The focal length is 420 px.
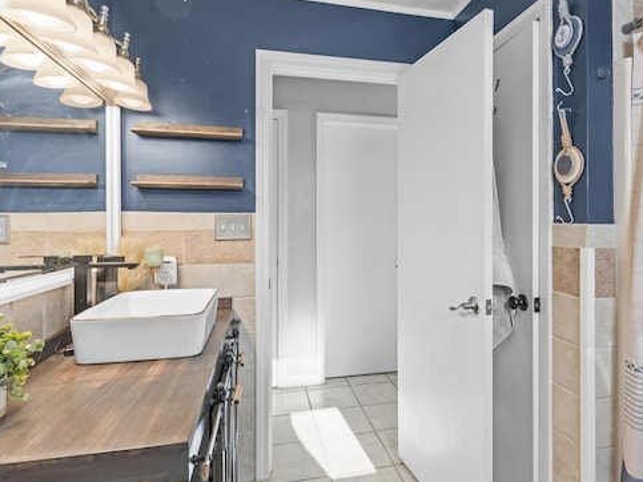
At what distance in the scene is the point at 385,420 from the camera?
2.76m

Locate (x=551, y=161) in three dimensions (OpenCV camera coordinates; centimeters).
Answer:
(85, -29, 149)

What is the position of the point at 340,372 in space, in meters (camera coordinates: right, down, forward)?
(0.16, 1.07, 3.47)

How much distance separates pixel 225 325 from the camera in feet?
5.49

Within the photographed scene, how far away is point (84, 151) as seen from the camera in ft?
5.57

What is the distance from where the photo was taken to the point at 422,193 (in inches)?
79.2

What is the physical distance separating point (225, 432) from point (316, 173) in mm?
2289

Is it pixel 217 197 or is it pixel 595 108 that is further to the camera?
pixel 217 197

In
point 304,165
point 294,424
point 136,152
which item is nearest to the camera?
point 136,152

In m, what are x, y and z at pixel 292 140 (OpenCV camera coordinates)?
(-0.22, -0.78, 3.26)

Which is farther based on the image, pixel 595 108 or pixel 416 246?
pixel 416 246

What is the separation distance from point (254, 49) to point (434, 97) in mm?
925

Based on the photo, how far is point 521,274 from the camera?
5.51ft

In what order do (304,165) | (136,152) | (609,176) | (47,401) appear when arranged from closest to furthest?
(47,401), (609,176), (136,152), (304,165)

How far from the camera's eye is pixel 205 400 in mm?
1059

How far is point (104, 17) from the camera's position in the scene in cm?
145

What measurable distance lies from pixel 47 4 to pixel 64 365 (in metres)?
0.94

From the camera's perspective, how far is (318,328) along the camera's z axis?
337cm

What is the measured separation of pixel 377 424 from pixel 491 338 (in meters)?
1.40

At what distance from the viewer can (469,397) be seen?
5.47 ft

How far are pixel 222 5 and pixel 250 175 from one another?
2.74ft

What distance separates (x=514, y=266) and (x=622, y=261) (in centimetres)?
44

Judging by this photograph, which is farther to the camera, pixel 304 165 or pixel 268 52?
pixel 304 165
